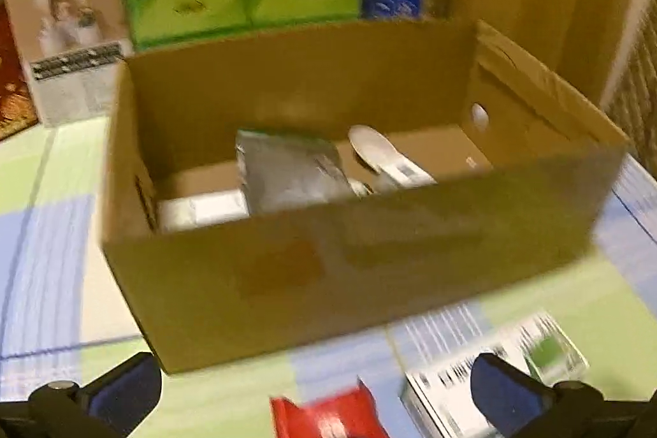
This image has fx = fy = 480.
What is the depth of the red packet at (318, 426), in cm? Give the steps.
Physical span: about 6.1 cm
Endpoints: (276, 436), (377, 413)
Span in the image = sqrt((377 - 276)^2 + (436 - 413)^2) = 104 px
Distance from the camera = focal length * physical span / span in the image = 480 * 6.1 / 104 = 28.2 cm
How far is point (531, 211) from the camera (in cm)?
28.4
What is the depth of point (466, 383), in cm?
26.6
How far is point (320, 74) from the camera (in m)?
0.407
